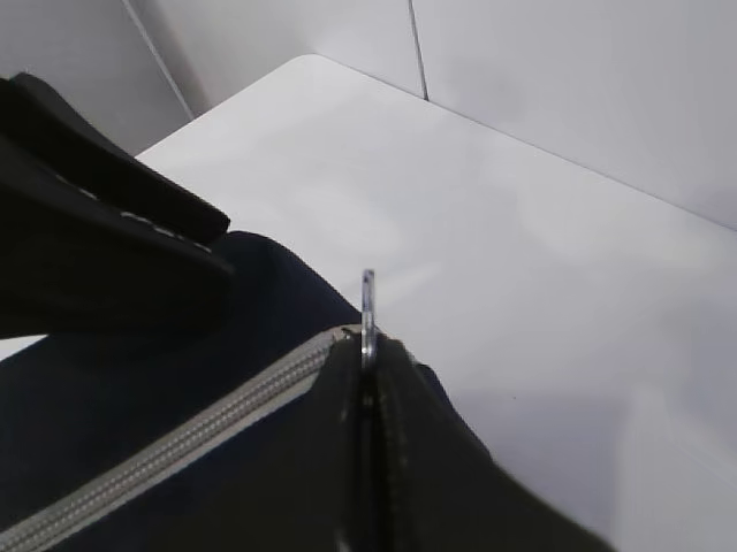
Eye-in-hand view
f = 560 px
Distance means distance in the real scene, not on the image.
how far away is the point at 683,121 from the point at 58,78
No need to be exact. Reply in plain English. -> Taking depth into account, the point at 58,78 and the point at 683,121 are 0.99 m apart.
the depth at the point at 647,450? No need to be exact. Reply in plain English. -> Relative to the camera, the point at 647,450 sits at a depth of 0.31 m.
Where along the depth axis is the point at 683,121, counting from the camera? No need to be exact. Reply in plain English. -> The camera is separated from the point at 683,121 by 0.36 m.
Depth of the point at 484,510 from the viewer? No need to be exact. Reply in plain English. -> From the viewpoint of this photo, the point at 484,510 is 0.06 m away.
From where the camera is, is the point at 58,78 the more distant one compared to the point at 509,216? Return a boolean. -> True
